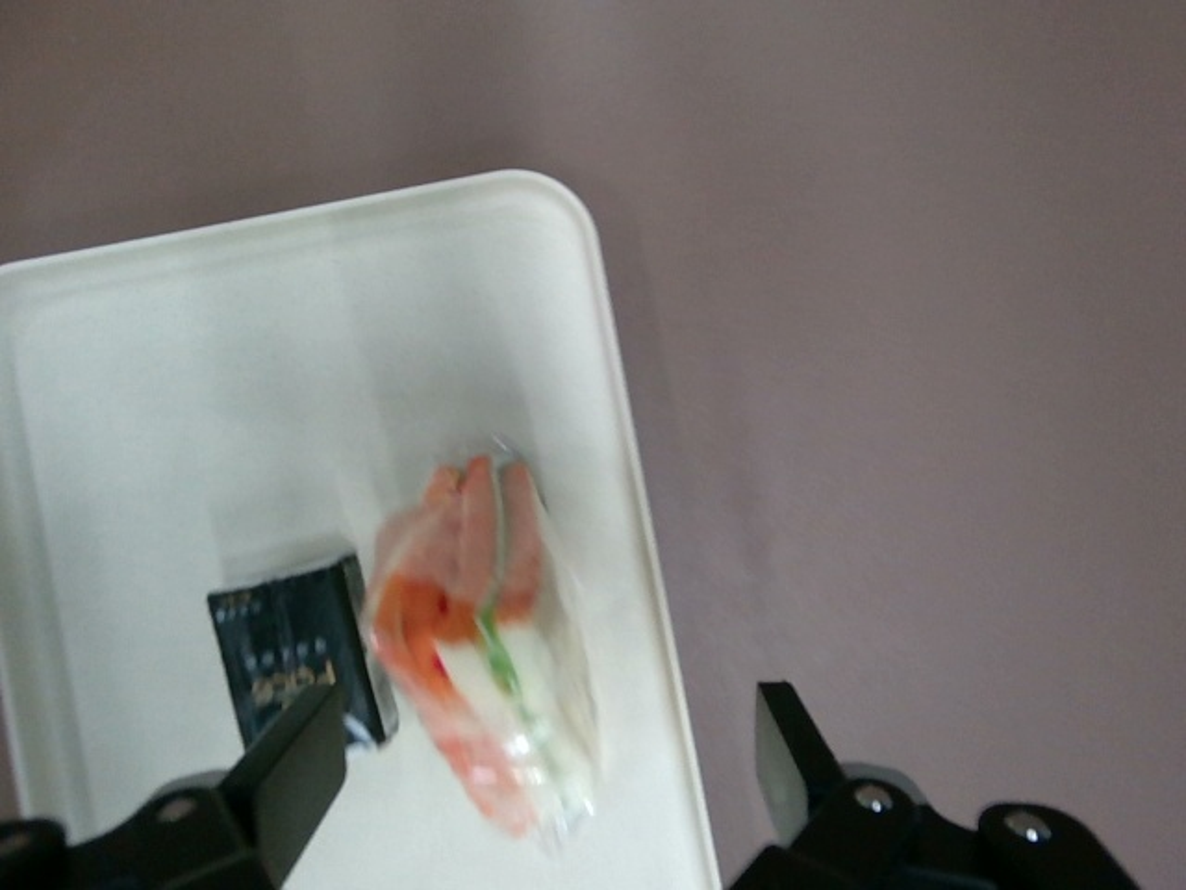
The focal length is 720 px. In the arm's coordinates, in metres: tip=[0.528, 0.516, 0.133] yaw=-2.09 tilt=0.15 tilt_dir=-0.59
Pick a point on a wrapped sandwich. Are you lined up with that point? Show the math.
Wrapped sandwich: at (486, 640)
Going straight down, the gripper lands at: (576, 582)
Error right in the image ≈ -0.021 m
Error up in the image ≈ 0.003 m
Image right, in the arm's axes = (cos(yaw), sin(yaw)) = (cos(-2.09), sin(-2.09)) = (-0.496, -0.868)
Image up, in the arm's axes = (-sin(yaw), cos(yaw)) = (0.868, -0.496)
Move = error right × image right + error up × image up = -0.021 × (-0.496, -0.868) + 0.003 × (0.868, -0.496) = (0.013, 0.017) m
Goal = tip + move = (0.528, 0.516) + (0.013, 0.017) = (0.541, 0.533) m
Length of the move = √(0.013² + 0.017²) = 0.021 m
Lined up (within 0.02 m)? 0.021 ≥ 0.02, so no
